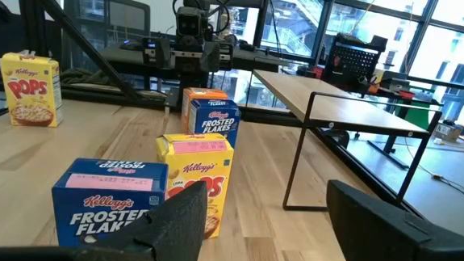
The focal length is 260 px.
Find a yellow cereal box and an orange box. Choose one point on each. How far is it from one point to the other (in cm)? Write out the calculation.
Yellow cereal box: pixel (29, 71), depth ~ 46.0 cm
Orange box: pixel (193, 93), depth ~ 43.7 cm
Gap in the image plane ~ 30.1 cm
Depth gap = 46.0 - 43.7 = 2.3 cm
Distance = sqrt(gap in the image plane**2 + depth gap**2) = sqrt(30.1**2 + 2.3**2) = 30.2 cm
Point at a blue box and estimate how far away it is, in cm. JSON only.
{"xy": [106, 191], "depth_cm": 17.8}
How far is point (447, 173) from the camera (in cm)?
308.7
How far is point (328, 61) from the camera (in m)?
2.23
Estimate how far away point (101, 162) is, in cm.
19.9
